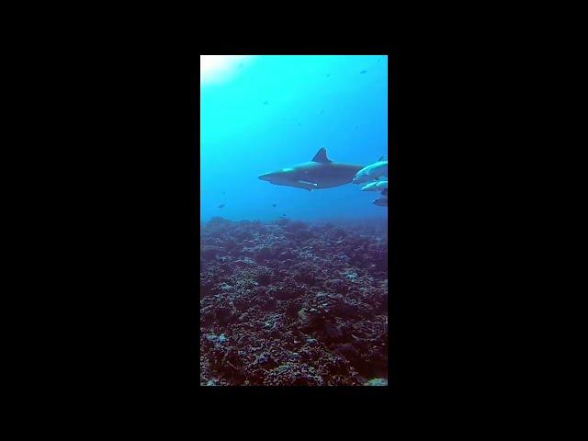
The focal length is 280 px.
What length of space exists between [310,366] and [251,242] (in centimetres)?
579

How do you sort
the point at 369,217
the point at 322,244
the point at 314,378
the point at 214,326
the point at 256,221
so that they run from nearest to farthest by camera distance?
the point at 314,378
the point at 214,326
the point at 322,244
the point at 256,221
the point at 369,217

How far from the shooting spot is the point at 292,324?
9.76 ft

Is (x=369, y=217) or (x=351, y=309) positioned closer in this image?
(x=351, y=309)

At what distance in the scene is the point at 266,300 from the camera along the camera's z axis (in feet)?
11.8

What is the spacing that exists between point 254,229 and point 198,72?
8855 millimetres

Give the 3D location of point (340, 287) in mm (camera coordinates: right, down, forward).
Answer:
(647, 928, 3896)

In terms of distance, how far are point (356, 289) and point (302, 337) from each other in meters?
1.32

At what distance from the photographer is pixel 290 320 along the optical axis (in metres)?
3.08

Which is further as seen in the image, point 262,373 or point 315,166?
point 315,166

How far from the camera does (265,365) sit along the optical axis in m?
2.36

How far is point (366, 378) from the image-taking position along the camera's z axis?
2344 millimetres

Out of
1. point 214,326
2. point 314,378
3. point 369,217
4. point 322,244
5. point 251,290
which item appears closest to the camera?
point 314,378

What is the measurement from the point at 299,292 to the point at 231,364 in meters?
1.51

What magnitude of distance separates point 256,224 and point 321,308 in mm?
8691

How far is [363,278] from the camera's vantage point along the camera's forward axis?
181 inches

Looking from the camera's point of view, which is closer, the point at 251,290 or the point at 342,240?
the point at 251,290

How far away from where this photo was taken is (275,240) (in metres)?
7.91

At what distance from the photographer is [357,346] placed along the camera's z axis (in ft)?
8.64

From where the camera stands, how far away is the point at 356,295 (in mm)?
3641

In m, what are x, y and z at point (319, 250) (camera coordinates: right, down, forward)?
(0.59, 0.70, 6.58)

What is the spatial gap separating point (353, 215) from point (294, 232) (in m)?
17.0

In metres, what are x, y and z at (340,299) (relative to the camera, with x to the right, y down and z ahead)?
(0.55, 0.95, 3.33)
